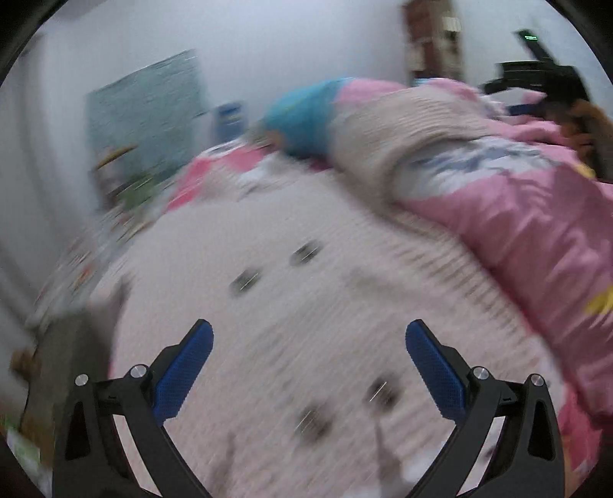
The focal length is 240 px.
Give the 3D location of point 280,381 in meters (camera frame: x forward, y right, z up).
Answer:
(0.179, -0.022, -0.105)

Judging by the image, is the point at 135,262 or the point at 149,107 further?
the point at 149,107

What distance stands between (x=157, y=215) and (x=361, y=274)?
612mm

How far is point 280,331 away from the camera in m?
0.213

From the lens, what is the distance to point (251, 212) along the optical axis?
1.332 ft

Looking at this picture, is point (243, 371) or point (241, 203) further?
point (241, 203)

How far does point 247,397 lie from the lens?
170mm

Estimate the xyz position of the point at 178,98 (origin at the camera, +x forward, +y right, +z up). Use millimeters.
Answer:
(1609, -1195, 1481)

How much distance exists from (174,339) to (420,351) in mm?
238

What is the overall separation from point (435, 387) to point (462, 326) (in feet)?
0.513

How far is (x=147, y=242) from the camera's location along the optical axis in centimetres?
37.8

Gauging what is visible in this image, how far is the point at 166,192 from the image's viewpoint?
0.744 m

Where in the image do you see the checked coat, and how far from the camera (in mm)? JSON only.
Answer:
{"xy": [307, 305], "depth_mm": 230}

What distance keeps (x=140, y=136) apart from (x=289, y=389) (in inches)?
96.29

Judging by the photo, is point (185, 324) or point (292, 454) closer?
point (292, 454)

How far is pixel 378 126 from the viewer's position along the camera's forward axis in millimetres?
357

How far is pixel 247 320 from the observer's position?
23.1 cm

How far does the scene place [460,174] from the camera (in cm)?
26.7
